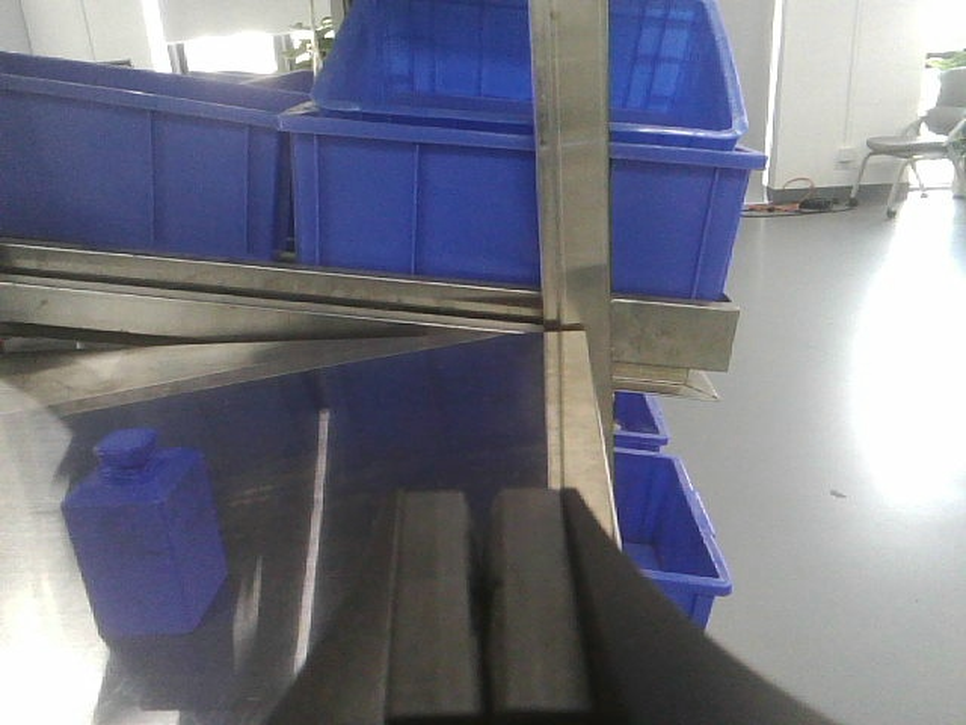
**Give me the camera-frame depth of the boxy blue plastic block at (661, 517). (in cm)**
126.4 centimeters

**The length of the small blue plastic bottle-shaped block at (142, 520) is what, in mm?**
92 millimeters

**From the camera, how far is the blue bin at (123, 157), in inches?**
31.2 inches

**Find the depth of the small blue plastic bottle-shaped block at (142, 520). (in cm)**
31.9 centimeters

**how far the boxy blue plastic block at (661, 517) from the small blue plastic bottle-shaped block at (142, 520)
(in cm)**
106.9 centimeters

